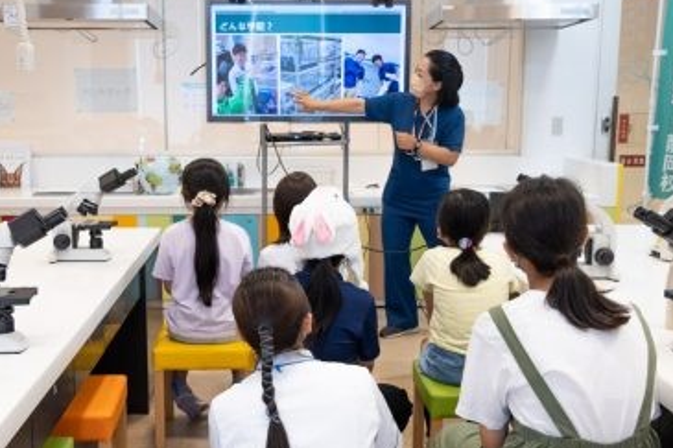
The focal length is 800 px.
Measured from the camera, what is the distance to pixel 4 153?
5207 mm

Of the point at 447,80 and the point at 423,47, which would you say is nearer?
the point at 447,80

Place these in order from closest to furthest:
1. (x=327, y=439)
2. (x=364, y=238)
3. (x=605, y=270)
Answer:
(x=327, y=439) < (x=605, y=270) < (x=364, y=238)

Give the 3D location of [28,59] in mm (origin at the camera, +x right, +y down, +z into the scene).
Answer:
(-1140, -609, 2888)

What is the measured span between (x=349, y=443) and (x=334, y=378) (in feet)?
0.39

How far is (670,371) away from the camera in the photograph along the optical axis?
180 centimetres

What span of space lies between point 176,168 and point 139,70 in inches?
29.8

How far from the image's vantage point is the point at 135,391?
3.39 m

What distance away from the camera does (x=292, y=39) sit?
14.2 ft

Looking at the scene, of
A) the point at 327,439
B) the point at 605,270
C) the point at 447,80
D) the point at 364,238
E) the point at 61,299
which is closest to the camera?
the point at 327,439

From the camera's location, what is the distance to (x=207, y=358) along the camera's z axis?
2.84m

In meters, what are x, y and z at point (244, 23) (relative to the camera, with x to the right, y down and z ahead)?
(-0.50, -1.08, 4.28)

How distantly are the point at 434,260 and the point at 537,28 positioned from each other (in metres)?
3.11

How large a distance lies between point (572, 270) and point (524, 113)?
156 inches

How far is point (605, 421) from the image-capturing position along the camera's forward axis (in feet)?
5.09

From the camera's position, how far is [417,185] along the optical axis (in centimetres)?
426

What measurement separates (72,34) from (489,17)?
105 inches

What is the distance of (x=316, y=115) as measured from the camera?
4.30 meters

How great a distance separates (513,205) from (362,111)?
8.43 ft

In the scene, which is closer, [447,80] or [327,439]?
[327,439]

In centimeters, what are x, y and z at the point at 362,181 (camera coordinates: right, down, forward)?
(17, -29, 544)

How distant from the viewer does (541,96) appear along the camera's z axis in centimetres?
535

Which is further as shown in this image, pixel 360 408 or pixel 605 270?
pixel 605 270
